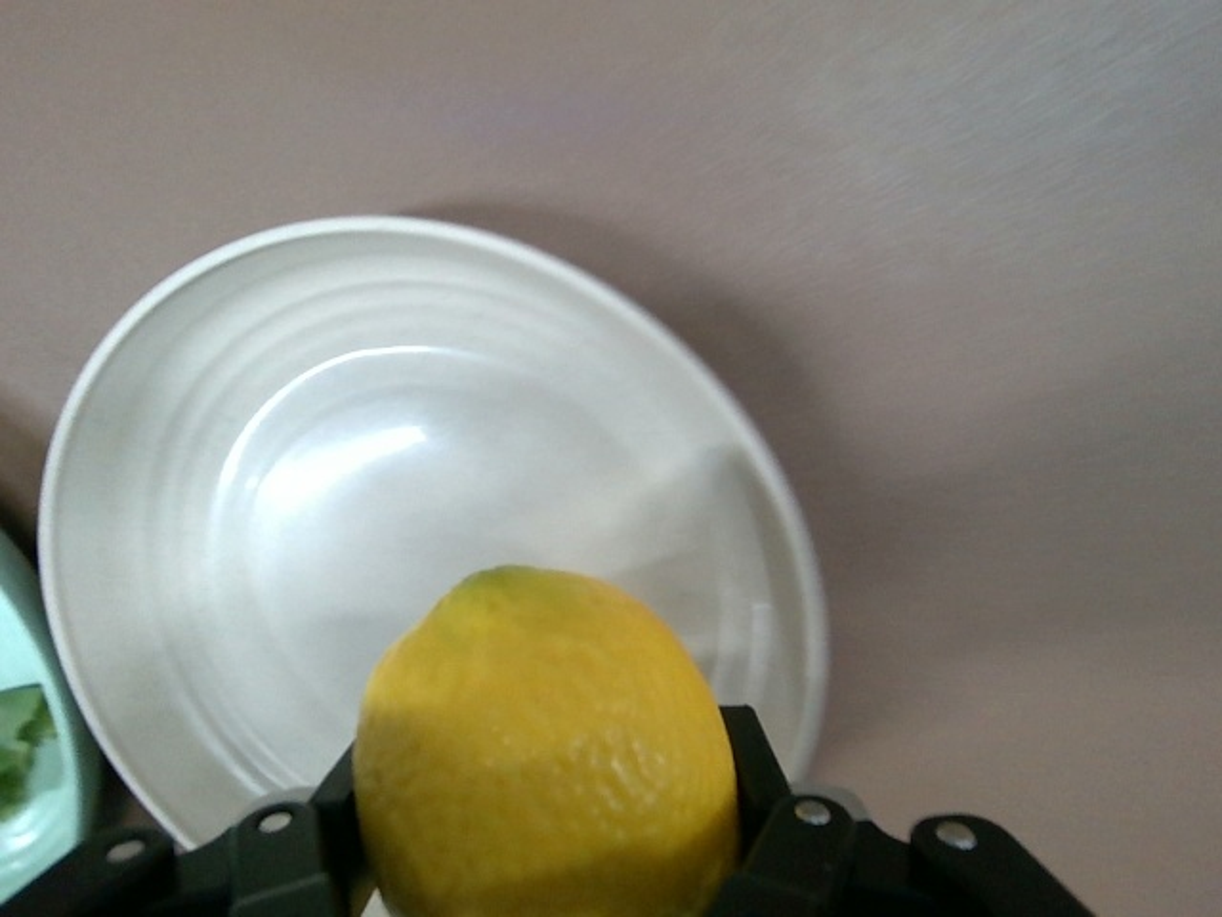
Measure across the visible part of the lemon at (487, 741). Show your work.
Actual size: about 6.1 cm
Edge pixels: (356, 741), (728, 741)
Size in pixels = 728 - 356 = 372 px
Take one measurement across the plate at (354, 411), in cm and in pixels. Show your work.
Actual size: about 20.4 cm
Edge pixels: (42, 558), (778, 470)
Size in pixels = sqrt((778 - 42)^2 + (558 - 470)^2) = 741 px
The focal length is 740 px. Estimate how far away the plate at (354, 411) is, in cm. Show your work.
Depth = focal length * actual size / size in pixels = 740 * 20.4 / 741 = 20.4 cm
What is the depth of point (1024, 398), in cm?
17.6
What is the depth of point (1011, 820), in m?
0.203
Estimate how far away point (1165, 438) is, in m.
0.173
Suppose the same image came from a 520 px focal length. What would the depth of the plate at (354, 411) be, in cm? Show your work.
Depth = focal length * actual size / size in pixels = 520 * 20.4 / 741 = 14.3 cm
